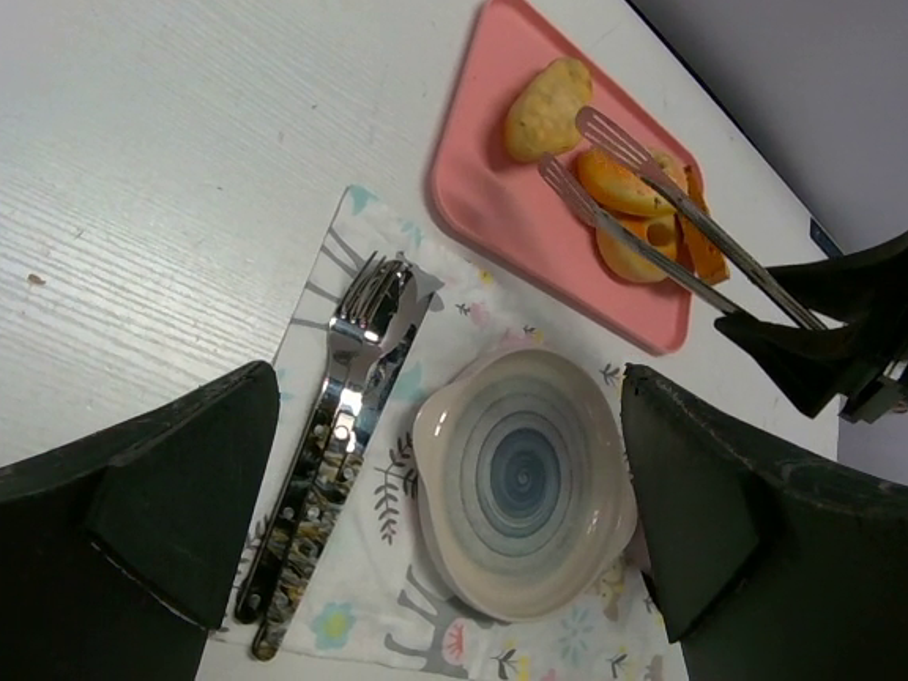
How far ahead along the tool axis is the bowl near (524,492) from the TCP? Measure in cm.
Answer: Roughly 9.5 centimeters.
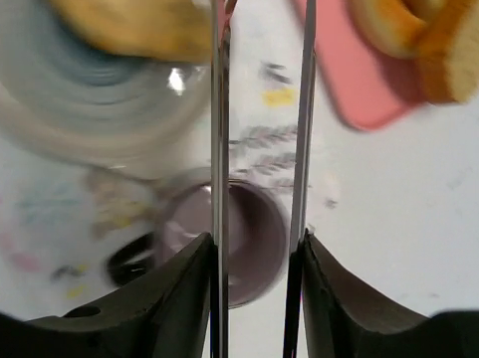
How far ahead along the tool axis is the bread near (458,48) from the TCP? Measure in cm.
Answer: Roughly 19.7 centimeters.
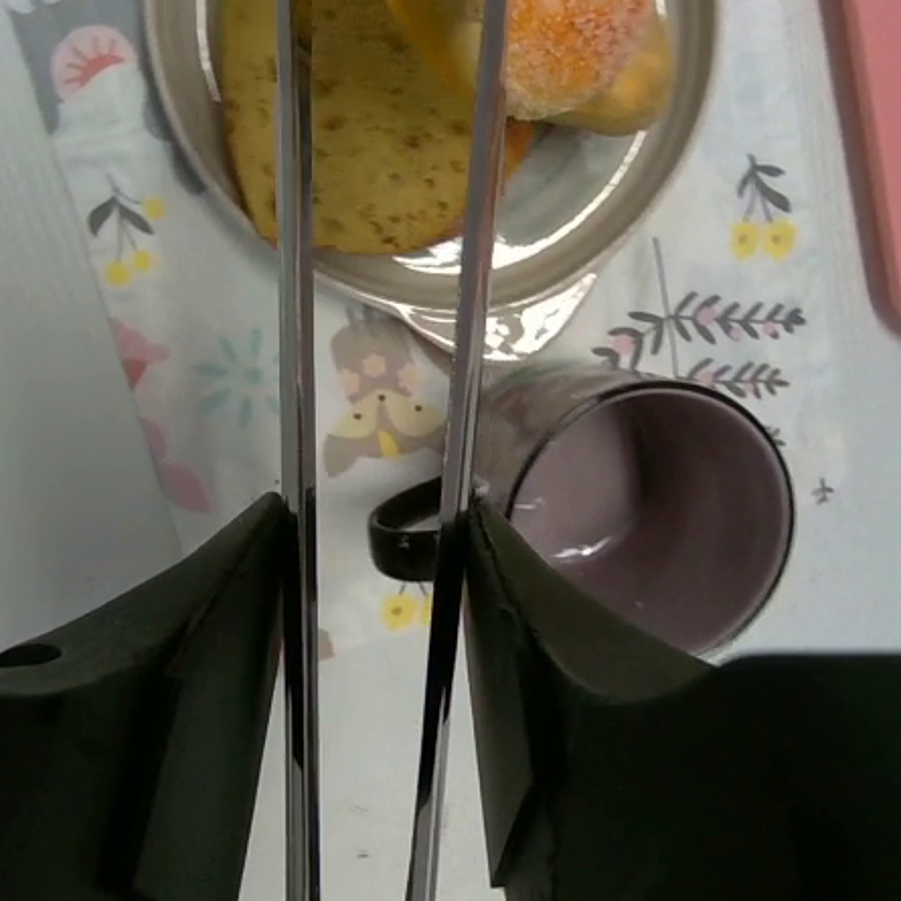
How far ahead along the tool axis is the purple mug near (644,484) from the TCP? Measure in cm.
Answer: Roughly 9.4 centimeters.
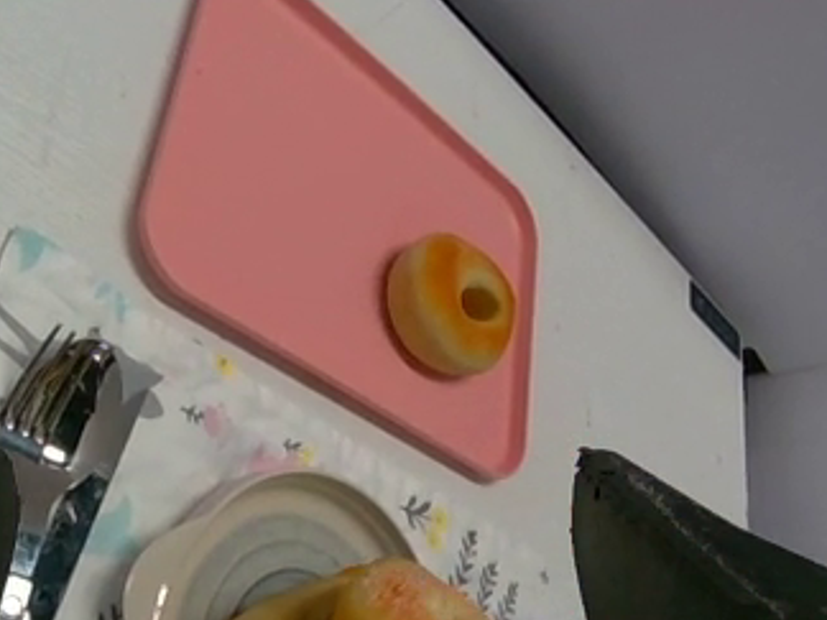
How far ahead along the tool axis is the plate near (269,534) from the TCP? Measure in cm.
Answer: Roughly 15.1 centimeters.
